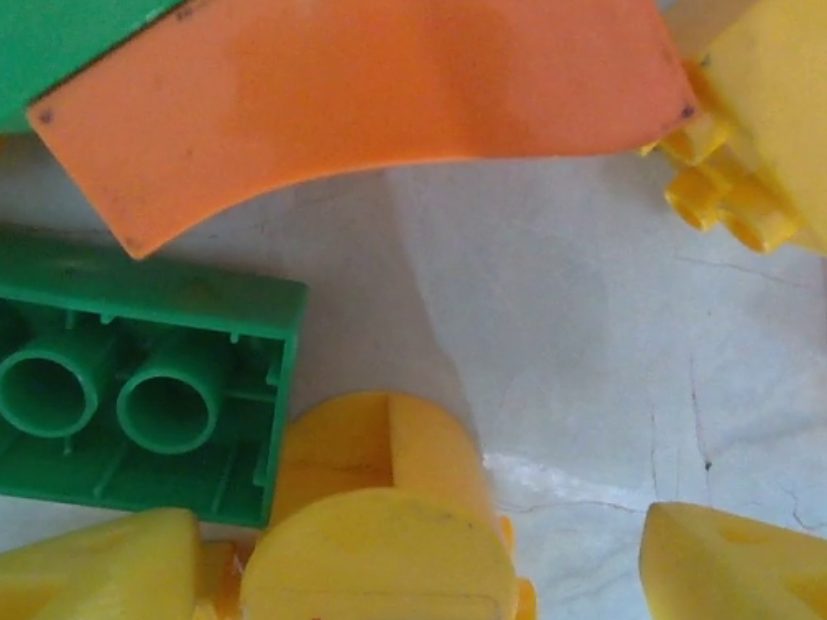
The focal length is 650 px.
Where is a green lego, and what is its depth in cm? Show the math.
Location: (171, 407)
Edge pixels: (70, 503), (102, 248)
Apparent size = √((102 - 70)² + (503 - 248)²) = 257 px
Real size ≈ 3.7 cm
Depth = focal length · real size / apparent size = 650 · 3.7 / 257 = 9.4 cm
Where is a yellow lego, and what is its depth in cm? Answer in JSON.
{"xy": [811, 38], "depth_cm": 7.1}
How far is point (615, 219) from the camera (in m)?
0.107
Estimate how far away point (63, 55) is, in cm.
6.5
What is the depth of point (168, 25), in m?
0.065
